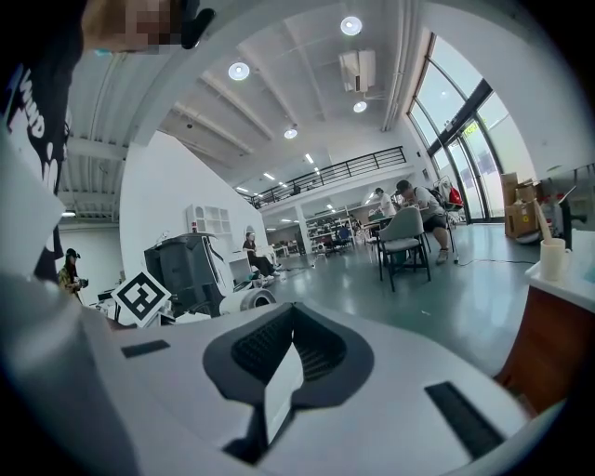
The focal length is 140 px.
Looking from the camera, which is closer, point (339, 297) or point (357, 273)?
point (339, 297)

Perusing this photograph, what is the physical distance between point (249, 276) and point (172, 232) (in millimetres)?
1662

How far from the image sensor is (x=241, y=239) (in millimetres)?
3754

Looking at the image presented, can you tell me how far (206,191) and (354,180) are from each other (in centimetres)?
527.8

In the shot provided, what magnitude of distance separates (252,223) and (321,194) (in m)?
3.198

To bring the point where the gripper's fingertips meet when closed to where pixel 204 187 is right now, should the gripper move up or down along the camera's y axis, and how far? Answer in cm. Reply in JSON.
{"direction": "up", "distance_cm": 123.9}

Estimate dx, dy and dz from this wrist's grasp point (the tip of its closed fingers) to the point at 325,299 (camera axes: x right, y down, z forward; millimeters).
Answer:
(337, 684, 1416)

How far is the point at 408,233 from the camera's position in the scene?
112.4 centimetres

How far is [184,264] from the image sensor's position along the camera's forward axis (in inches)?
46.94

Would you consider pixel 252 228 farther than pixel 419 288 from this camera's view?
Yes

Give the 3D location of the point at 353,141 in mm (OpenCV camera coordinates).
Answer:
(2603, -4327, 5537)

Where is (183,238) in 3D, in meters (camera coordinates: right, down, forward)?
(-1.185, 0.028, 1.243)

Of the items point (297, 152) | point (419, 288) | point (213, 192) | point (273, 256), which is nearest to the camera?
point (419, 288)

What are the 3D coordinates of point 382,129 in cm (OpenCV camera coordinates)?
(385.3, -479.1, 489.9)

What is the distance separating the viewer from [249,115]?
15.308ft

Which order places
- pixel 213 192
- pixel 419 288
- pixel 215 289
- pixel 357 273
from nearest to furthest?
pixel 419 288 < pixel 215 289 < pixel 357 273 < pixel 213 192

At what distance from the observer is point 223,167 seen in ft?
23.326

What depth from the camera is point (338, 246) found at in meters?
5.059

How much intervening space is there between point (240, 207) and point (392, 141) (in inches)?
269.77

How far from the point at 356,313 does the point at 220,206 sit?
12.012 ft

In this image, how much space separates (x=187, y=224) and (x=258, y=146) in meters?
6.275

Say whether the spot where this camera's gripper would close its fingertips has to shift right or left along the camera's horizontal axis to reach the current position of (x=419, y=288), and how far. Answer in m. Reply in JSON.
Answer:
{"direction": "right", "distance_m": 1.199}

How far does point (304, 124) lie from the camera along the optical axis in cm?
560.1

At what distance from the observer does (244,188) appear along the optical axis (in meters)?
7.682

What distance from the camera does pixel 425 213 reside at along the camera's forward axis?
138.7 cm

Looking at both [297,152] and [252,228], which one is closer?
[252,228]

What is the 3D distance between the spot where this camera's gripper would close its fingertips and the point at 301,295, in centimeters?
187.9
